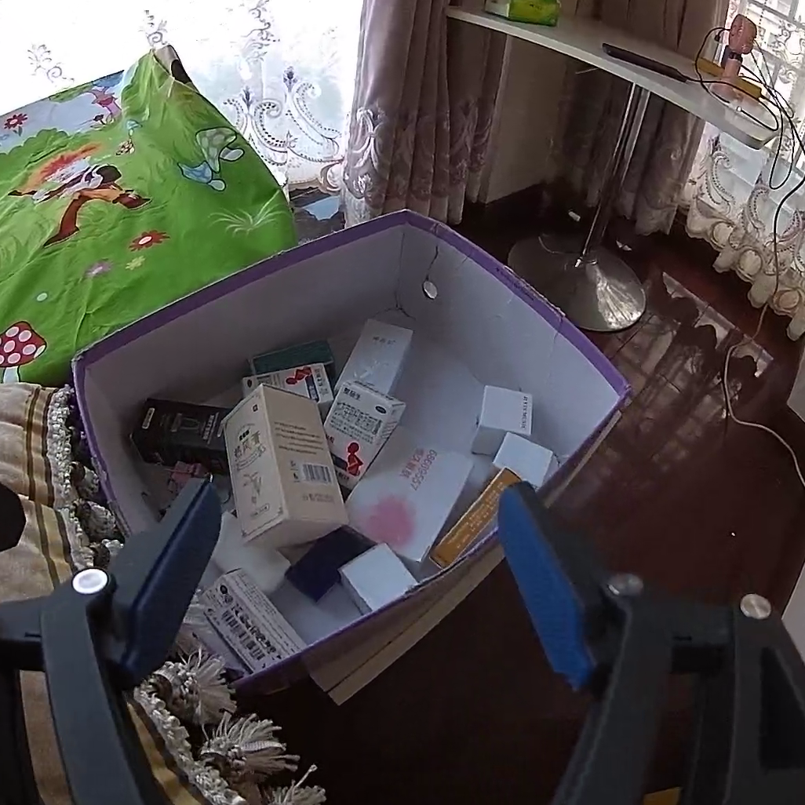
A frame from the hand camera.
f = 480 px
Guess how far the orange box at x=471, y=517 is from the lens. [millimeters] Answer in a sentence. In this image, the depth of the orange box at x=471, y=517 is roughly 294 mm.
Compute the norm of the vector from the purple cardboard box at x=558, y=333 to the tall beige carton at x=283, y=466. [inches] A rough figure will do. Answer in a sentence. The estimated distance from the tall beige carton at x=283, y=466 to the purple cardboard box at x=558, y=333 is 8 in.
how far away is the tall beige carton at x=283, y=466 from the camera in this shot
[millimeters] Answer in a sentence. The tall beige carton at x=283, y=466 has a depth from the camera of 285 mm.
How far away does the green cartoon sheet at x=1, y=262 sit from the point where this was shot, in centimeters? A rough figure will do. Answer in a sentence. The range from the camera to the green cartoon sheet at x=1, y=262 is 38 cm.
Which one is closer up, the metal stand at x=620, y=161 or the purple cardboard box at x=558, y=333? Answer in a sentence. Depth-wise, of the metal stand at x=620, y=161 and the purple cardboard box at x=558, y=333, the nearer is the purple cardboard box.
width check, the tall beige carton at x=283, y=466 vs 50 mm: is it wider Yes.
